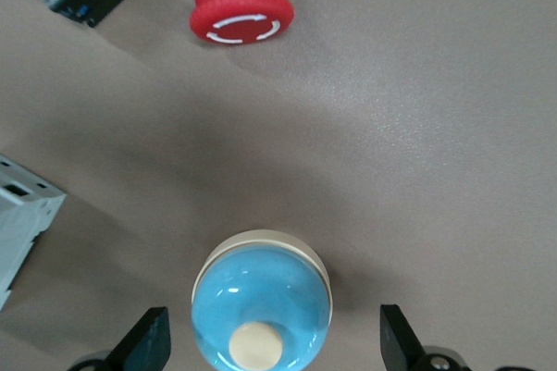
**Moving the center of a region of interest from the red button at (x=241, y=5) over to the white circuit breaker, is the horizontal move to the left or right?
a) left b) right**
a

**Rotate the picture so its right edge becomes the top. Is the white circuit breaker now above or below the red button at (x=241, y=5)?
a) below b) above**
a

